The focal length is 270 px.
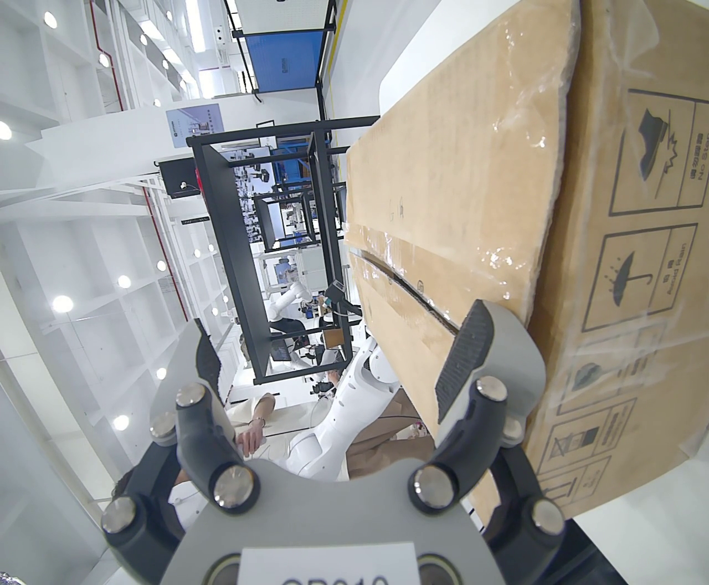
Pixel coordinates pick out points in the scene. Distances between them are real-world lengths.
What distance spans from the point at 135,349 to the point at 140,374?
0.394 meters

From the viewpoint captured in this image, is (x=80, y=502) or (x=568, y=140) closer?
(x=568, y=140)

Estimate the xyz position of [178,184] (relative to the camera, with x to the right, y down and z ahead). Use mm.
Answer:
(-2049, -1344, 3158)

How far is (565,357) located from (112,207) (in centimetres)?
539.1

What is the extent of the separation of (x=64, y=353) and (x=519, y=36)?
14.824ft

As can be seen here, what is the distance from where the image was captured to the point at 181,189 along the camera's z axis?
10.466ft

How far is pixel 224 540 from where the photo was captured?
5.0cm

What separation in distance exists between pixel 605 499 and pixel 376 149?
28.3 cm

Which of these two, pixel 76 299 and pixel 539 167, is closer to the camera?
pixel 539 167

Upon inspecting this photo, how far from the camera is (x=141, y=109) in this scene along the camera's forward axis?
9.163ft

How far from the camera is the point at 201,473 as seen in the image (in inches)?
2.40

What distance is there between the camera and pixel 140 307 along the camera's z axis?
4265 mm

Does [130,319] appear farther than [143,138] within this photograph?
Yes

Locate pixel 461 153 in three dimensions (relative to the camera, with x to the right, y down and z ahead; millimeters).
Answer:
(48, -60, 110)

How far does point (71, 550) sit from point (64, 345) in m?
2.195

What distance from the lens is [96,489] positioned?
287.6 centimetres

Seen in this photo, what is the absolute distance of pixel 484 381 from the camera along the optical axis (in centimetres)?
7.5

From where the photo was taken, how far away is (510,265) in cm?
9.2

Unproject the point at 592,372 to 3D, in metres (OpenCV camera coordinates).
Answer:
(0.094, 0.029, 0.098)

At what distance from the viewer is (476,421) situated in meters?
0.068

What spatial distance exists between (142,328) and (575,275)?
17.578ft

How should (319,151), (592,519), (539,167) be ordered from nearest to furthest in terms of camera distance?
(539,167), (592,519), (319,151)

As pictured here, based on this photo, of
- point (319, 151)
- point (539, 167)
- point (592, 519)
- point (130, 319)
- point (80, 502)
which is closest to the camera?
point (539, 167)
